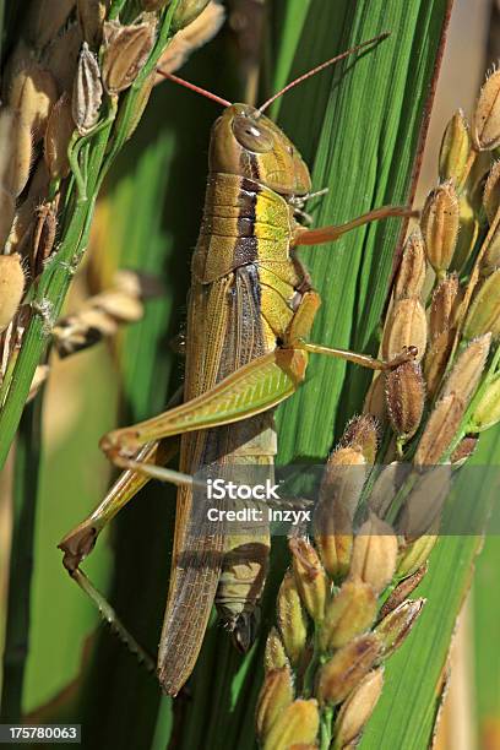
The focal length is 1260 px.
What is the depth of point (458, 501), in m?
0.087
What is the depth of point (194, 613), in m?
0.097
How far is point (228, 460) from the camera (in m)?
0.106
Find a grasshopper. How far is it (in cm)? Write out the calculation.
Pixel: (227, 374)
Endpoints: (163, 688), (295, 80)
Apparent size = sqrt((295 - 163)^2 + (688 - 80)^2) = 622 px
Real size ≈ 5.2 cm
Distance from the camera = focal length * real size / apparent size = 1260 * 5.2 / 622 = 10.5 cm
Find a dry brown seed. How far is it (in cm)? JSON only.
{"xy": [292, 619], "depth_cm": 7.6}
